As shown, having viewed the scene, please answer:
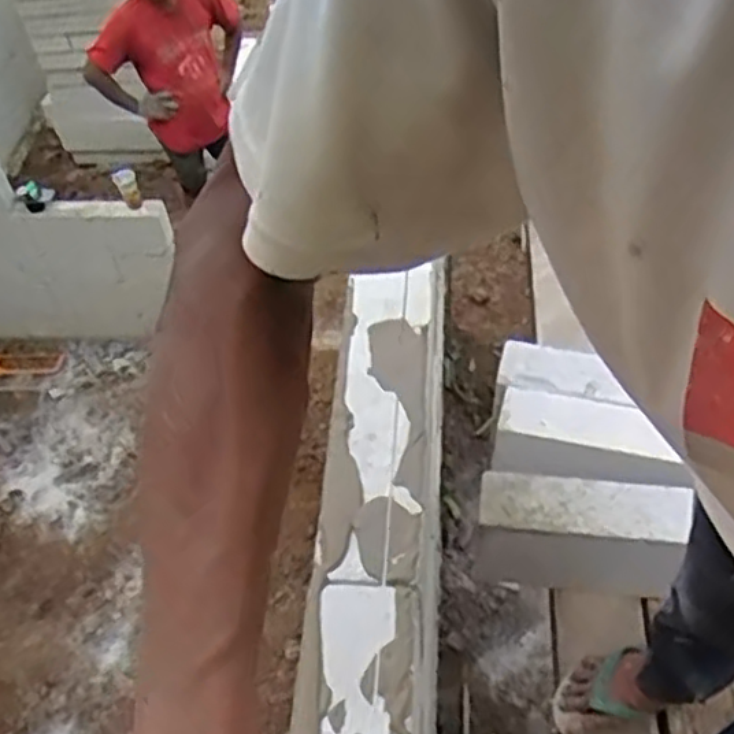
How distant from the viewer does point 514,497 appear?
1337mm

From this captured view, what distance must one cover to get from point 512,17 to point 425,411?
64.9 centimetres

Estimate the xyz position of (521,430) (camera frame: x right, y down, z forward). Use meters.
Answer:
(0.261, 0.108, 1.426)

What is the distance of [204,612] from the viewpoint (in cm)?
36.5

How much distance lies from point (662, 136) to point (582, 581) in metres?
1.285

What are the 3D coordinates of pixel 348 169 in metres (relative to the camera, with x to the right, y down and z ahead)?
(-0.007, -0.075, 0.328)

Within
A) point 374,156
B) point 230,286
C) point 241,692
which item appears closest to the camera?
point 374,156

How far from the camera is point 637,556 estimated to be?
1439 millimetres

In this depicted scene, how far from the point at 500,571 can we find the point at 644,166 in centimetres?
128.9

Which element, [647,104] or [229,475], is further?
[229,475]

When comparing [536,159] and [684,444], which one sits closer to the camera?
[536,159]

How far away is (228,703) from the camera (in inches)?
13.98

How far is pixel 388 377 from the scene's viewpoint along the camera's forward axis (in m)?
0.922

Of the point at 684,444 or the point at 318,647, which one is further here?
the point at 318,647

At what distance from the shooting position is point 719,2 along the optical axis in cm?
22.5

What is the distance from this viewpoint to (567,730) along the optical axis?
129.0cm

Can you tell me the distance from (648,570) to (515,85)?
1.306 metres

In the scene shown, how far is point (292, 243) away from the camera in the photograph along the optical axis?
0.341 metres

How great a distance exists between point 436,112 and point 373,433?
1.901 ft

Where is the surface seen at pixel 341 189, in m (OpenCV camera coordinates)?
(-0.010, -0.069, 0.333)

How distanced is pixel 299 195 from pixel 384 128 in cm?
4.1

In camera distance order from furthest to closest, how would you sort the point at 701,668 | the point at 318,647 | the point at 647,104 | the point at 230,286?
the point at 701,668 → the point at 318,647 → the point at 230,286 → the point at 647,104

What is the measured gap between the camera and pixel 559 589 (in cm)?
148.1
